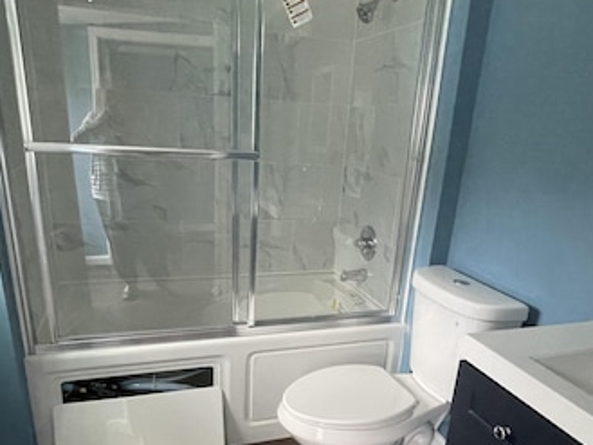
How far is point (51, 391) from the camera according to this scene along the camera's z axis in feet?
5.53

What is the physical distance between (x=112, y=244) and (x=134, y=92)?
69 cm

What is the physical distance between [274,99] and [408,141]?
705 mm

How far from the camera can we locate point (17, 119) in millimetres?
1593

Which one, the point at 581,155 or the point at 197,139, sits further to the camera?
the point at 197,139

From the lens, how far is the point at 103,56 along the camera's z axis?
208cm

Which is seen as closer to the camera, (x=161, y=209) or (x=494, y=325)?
(x=494, y=325)

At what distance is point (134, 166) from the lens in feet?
7.14

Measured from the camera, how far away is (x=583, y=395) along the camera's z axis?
908mm

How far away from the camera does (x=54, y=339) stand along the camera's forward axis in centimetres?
171

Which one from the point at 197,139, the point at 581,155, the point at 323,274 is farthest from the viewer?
the point at 323,274

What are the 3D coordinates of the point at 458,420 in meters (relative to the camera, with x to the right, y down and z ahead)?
(0.43, 0.53, 1.17)

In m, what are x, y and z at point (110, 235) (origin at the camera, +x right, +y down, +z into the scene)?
(-0.88, 0.08, 2.22)

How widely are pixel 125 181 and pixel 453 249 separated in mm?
1501

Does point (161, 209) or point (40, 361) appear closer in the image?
point (40, 361)

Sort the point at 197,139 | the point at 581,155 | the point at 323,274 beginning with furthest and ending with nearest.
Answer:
1. the point at 323,274
2. the point at 197,139
3. the point at 581,155

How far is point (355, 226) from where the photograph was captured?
8.24ft

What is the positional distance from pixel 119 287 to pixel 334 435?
1276mm

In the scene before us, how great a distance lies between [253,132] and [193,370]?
0.99m

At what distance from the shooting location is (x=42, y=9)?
179cm

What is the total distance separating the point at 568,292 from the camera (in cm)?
148

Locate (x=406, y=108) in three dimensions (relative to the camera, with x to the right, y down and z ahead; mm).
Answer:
(477, -470, 2123)

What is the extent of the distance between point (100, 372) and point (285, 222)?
1207 mm
